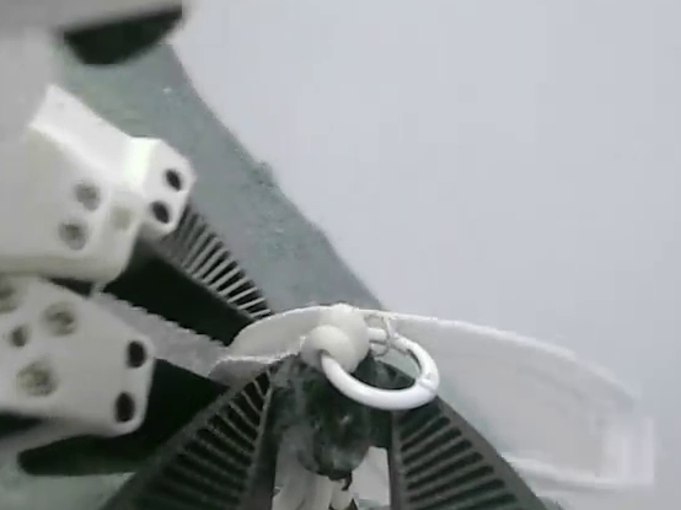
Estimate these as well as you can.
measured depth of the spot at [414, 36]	20.0 inches.
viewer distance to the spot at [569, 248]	17.8 inches.
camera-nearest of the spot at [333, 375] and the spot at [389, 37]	The spot at [333, 375].
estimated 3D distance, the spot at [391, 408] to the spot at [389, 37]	18.9 inches.
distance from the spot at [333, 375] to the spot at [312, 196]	19.1 inches.
